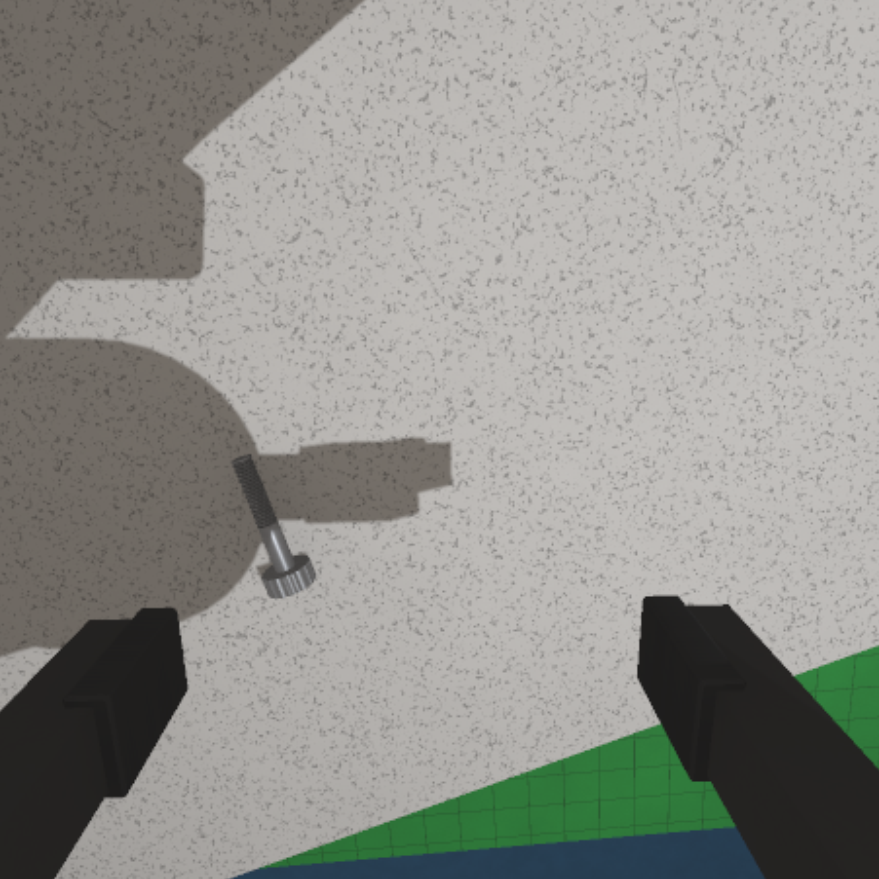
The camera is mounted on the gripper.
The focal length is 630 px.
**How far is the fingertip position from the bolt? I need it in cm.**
Approximately 13.7 cm.

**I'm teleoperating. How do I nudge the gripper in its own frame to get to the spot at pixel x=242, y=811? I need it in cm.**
8.0 cm left, 16.7 cm down, 13.2 cm forward.

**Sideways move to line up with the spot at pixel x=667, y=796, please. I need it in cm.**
11.1 cm right.

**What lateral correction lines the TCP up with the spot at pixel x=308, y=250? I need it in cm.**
3.9 cm left.

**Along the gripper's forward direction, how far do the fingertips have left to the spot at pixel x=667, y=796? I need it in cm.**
Approximately 13.5 cm.

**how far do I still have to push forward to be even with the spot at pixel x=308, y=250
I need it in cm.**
Approximately 13.4 cm.

